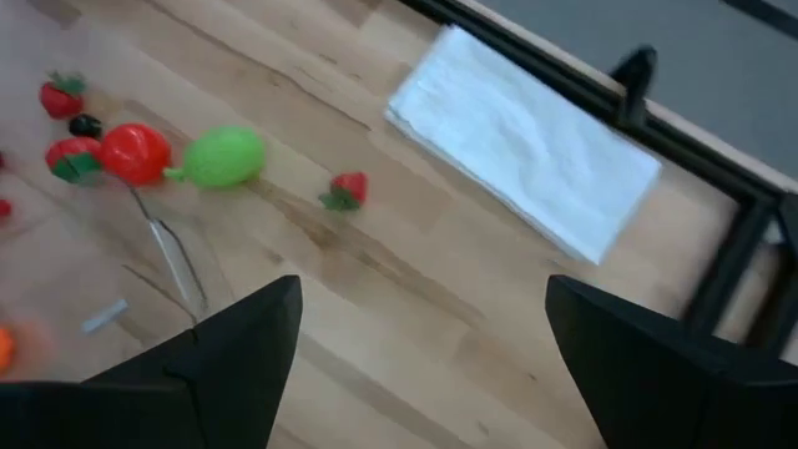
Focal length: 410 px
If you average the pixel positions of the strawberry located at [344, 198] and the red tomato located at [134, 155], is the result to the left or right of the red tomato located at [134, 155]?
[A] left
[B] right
B
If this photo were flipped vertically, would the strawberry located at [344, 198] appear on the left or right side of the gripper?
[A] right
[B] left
B
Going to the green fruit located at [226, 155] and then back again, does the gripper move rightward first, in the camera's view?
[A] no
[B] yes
A
